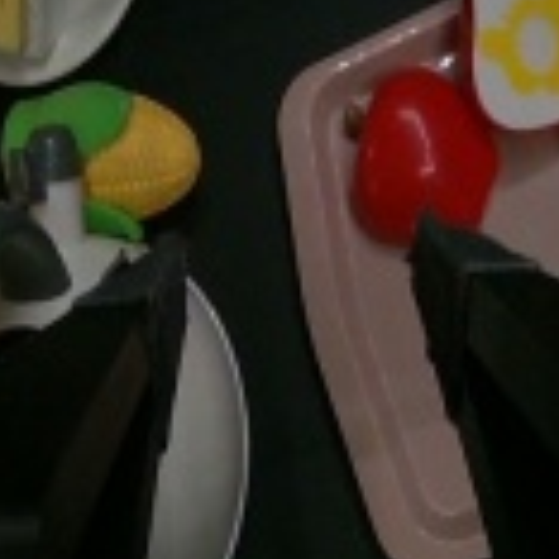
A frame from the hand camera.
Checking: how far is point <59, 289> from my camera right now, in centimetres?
About 25.3cm from the camera.
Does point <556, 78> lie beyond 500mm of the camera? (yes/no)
no
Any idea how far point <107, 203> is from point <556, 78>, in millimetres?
It's about 180mm.
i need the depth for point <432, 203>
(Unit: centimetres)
It's about 28.5cm away.
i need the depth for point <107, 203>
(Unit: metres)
0.300m.
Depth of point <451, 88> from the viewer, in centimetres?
Approximately 29.7cm.
